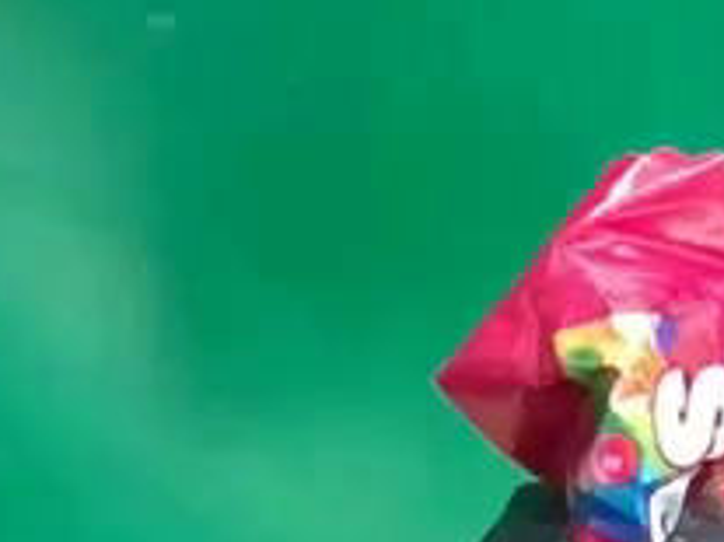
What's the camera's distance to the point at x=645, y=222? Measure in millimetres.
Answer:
112 mm
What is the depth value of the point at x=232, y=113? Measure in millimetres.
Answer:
218 mm
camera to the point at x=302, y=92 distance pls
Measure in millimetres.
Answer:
217 mm
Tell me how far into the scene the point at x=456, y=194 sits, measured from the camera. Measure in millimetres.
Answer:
218 mm
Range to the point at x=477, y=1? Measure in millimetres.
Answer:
215 mm
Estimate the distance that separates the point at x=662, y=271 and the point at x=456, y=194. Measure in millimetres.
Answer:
111 mm
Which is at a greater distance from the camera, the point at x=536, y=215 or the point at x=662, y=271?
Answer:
the point at x=536, y=215
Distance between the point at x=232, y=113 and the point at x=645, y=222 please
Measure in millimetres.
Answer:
120 mm
